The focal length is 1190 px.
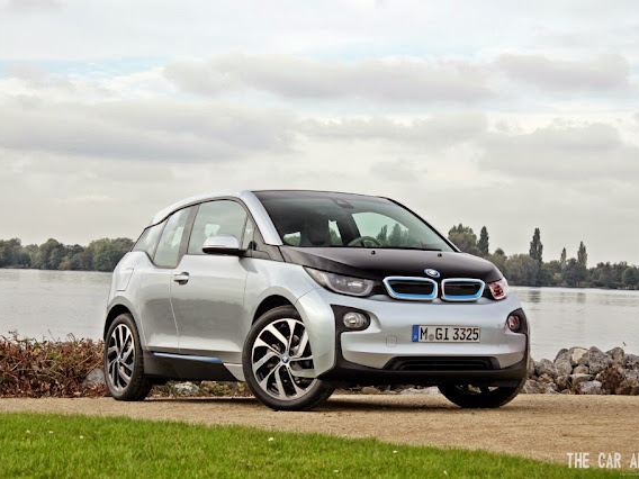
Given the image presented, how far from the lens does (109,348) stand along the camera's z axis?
1233 cm

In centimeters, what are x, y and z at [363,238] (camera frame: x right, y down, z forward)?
(40, 0, 1065)

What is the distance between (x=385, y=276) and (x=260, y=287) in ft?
3.70

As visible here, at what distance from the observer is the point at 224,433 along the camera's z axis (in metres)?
8.30

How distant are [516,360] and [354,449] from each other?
278 centimetres

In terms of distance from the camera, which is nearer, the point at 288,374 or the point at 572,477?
the point at 572,477

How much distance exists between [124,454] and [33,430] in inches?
54.5

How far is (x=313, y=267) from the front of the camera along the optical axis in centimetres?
964

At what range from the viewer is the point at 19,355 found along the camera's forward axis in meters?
14.9

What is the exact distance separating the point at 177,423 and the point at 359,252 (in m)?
2.13

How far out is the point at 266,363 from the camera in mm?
9930

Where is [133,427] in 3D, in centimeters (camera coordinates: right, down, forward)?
(-136, 138, 870)

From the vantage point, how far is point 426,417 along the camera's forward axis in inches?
380

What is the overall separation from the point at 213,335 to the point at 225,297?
0.42 m

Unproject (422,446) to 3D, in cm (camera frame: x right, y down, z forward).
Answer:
(68, 137, 786)

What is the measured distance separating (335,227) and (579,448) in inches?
134

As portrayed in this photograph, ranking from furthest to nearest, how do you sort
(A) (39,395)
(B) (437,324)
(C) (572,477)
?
1. (A) (39,395)
2. (B) (437,324)
3. (C) (572,477)

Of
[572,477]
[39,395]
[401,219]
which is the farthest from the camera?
[39,395]

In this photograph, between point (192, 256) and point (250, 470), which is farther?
point (192, 256)

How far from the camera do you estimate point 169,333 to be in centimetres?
1124

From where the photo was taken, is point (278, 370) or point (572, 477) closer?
point (572, 477)

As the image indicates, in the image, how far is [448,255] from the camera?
10.2m

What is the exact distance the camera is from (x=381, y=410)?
406 inches
